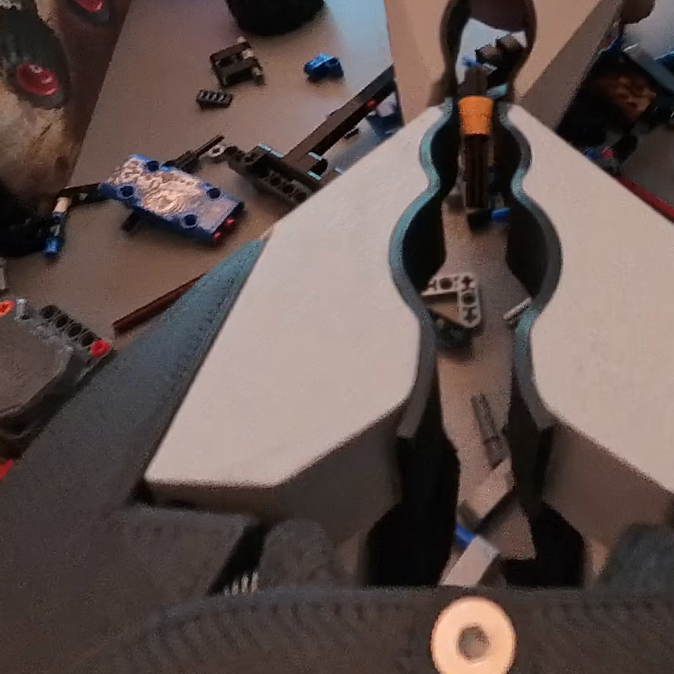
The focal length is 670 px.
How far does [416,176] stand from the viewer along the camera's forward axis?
0.344 ft

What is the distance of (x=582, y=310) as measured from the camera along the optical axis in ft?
0.263

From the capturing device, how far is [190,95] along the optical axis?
36.0 cm

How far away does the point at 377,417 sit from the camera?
7.4cm

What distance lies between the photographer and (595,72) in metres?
0.265
